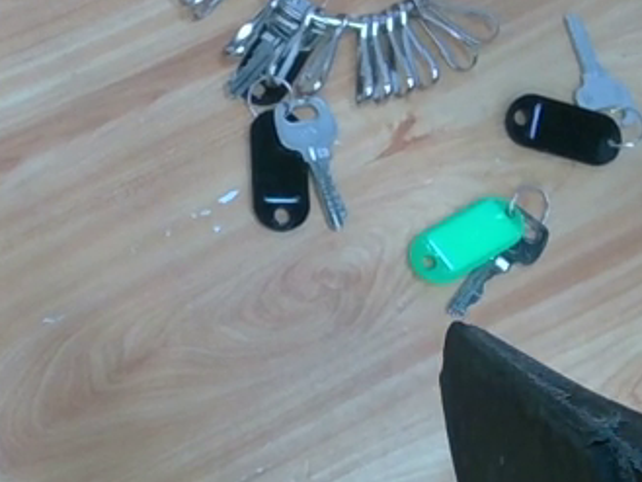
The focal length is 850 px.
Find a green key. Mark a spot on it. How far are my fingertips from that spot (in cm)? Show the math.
Where the fingertips would meet: at (196, 339), depth ≈ 14.9 cm
Green key: at (467, 241), depth ≈ 31.9 cm
Forward = object depth − fingertip depth = 31.9 − 14.9 = 17.0 cm
Right of the fingertips ≈ 10.1 cm
Down from the fingertips ≈ -1.7 cm
Distance = √(forward² + right² + down²) = √(17.0² + 10.1² + (-1.7)²) = 19.8 cm
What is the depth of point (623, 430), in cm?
9.7
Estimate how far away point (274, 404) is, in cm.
30.1
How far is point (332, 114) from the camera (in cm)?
33.2
